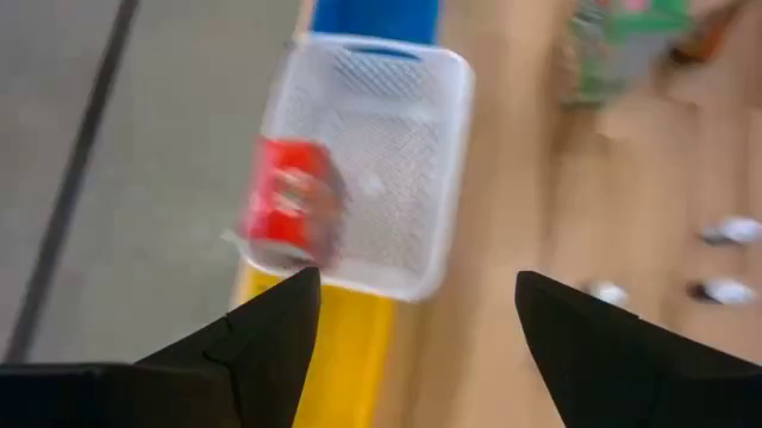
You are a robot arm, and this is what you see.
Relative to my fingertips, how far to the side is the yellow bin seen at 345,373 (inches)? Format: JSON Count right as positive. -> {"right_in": -1.8}
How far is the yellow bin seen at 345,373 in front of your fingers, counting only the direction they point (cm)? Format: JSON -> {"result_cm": 17.9}
